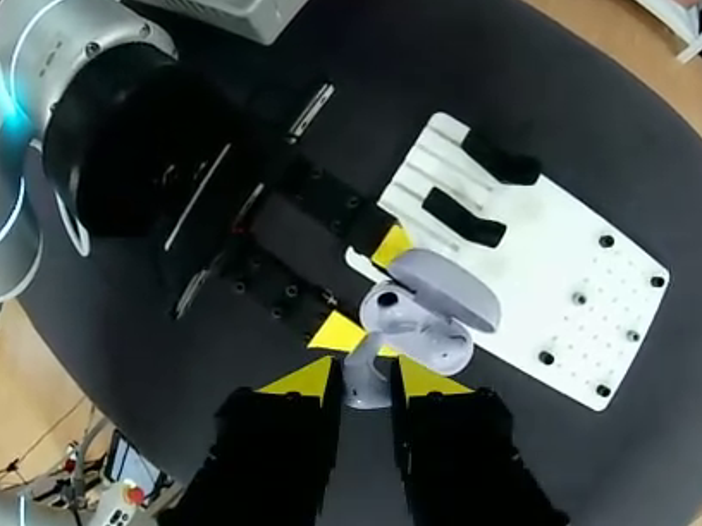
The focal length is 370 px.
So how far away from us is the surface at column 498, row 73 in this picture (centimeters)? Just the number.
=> 29.5
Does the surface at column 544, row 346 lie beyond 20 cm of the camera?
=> Yep
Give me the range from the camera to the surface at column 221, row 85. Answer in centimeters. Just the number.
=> 32.7
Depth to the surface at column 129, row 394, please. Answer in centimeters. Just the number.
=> 33.7
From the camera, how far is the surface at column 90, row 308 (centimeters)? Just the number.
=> 34.4
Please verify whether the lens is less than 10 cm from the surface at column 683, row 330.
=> Nope
